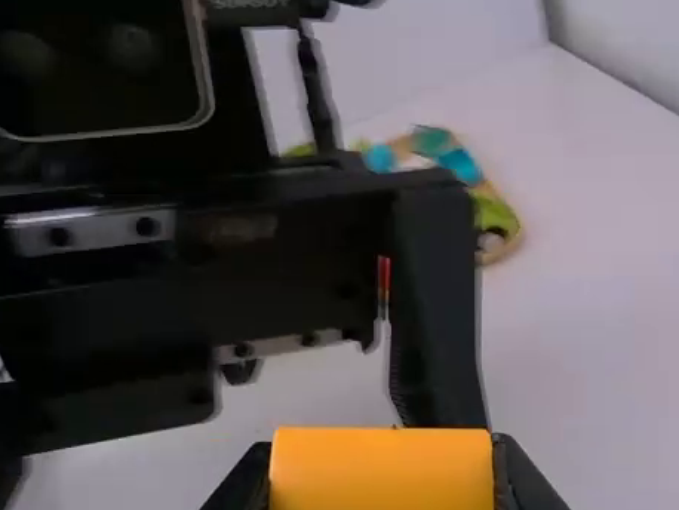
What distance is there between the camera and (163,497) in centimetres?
40.0

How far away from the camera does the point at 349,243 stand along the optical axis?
0.141 m

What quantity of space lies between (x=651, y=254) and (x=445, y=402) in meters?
0.352

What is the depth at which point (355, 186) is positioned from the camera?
0.136 m

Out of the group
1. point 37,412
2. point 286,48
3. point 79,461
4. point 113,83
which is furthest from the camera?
point 286,48

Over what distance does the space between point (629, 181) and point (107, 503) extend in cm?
46.6

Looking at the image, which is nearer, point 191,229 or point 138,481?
point 191,229

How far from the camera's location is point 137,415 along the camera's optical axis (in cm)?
15.8

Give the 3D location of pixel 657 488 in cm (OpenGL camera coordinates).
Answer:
(16.0, -11.7, -27.9)

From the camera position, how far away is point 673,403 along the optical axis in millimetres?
308

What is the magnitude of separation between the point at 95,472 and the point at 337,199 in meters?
0.398

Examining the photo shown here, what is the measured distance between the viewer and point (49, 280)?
142 mm

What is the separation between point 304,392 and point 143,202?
31.1cm

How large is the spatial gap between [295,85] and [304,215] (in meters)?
0.683

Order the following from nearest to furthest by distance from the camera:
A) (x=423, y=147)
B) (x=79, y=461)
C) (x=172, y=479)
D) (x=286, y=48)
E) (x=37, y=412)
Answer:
1. (x=37, y=412)
2. (x=172, y=479)
3. (x=79, y=461)
4. (x=423, y=147)
5. (x=286, y=48)

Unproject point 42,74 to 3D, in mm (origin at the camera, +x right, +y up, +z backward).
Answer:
(-47, 29, -95)

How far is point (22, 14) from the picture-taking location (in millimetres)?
88

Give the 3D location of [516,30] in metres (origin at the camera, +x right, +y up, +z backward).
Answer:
(0.249, 0.315, -0.801)

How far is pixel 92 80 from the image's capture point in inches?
3.79

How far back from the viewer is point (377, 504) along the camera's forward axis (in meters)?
0.079

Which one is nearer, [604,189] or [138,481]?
[138,481]

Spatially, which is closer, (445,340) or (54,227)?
(445,340)

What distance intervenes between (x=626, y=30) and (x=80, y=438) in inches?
24.75
